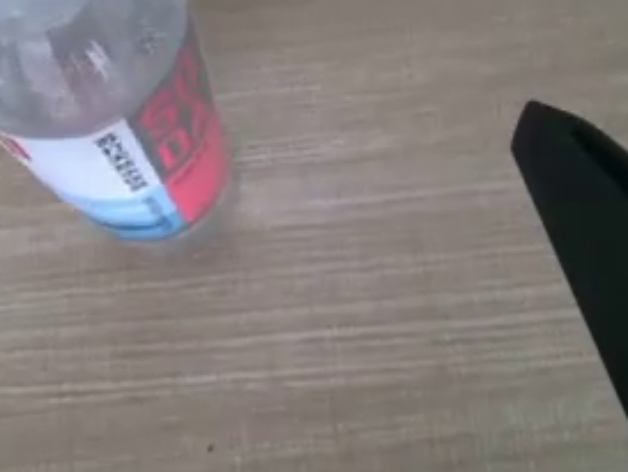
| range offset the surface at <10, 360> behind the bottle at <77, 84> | 13.6 cm |
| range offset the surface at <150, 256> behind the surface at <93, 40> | 15.3 cm |
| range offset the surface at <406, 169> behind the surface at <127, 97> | 15.5 cm |
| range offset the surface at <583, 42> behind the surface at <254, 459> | 4.5 cm |
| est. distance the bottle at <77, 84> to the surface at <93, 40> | 1.0 cm |
